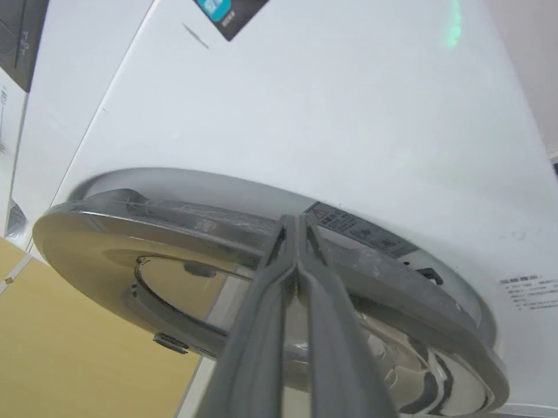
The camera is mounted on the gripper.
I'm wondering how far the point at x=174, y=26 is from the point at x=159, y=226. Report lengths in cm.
About 9 cm, straight-line.
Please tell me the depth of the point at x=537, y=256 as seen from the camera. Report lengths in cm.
That's 14 cm.
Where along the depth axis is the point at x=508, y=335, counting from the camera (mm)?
I'd estimate 215 mm.
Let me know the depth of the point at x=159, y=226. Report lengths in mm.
I'd say 140 mm.
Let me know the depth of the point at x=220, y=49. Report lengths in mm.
Its depth is about 119 mm.
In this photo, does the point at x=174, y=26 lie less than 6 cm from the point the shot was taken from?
No.
